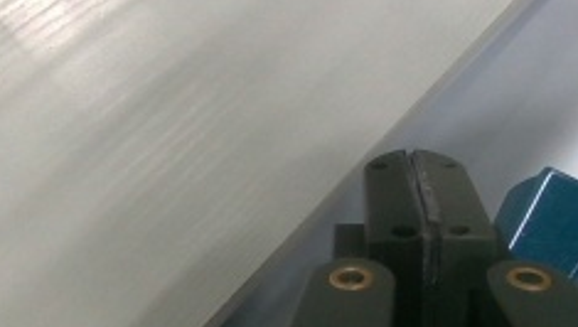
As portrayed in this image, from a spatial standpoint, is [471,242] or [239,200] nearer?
[471,242]

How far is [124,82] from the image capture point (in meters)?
0.187

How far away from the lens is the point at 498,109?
17.8cm

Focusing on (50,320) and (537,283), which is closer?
(537,283)

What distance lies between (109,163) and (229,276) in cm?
5.3

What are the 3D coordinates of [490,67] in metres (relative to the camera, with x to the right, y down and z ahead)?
(0.072, -0.035, 0.186)

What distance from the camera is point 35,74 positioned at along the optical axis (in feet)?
0.633

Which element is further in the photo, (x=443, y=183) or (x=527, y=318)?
(x=443, y=183)

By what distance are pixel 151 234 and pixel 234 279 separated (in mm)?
28

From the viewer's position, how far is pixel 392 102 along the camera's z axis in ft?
0.553

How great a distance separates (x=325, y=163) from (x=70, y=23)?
0.105 metres

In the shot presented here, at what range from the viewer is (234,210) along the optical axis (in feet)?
0.524

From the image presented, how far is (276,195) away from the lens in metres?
0.160

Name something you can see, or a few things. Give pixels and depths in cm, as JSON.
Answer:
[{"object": "lid latch", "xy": [539, 202], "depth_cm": 8.8}]

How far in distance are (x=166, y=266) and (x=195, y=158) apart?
0.112 ft

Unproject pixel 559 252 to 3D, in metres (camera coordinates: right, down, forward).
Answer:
(0.047, 0.015, 0.086)

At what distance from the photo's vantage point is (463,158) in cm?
17.2

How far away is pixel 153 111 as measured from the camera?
0.589 feet
